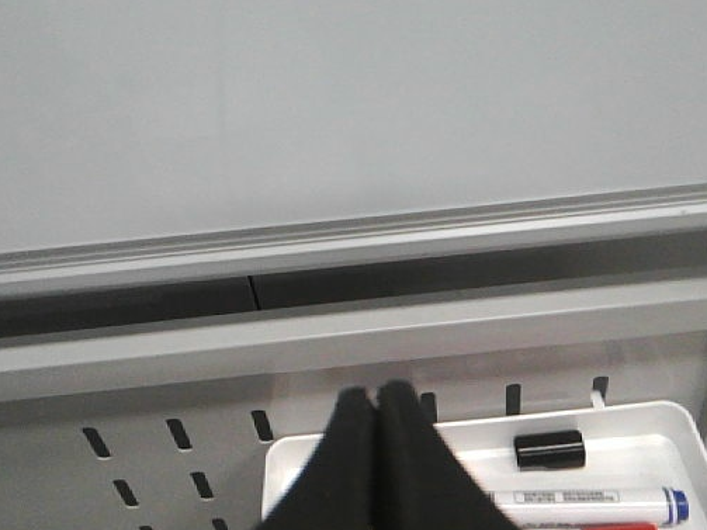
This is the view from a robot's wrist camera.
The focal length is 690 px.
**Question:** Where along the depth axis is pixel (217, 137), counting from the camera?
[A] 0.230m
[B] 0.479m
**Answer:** A

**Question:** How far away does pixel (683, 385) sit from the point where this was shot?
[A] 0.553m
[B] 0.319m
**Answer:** B

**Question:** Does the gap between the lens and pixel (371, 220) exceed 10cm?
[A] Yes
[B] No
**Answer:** A

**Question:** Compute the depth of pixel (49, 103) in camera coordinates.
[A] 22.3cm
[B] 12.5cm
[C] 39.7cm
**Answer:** A

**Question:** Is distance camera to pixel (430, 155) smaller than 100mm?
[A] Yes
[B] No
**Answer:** B

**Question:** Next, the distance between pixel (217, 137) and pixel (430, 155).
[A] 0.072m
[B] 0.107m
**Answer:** A

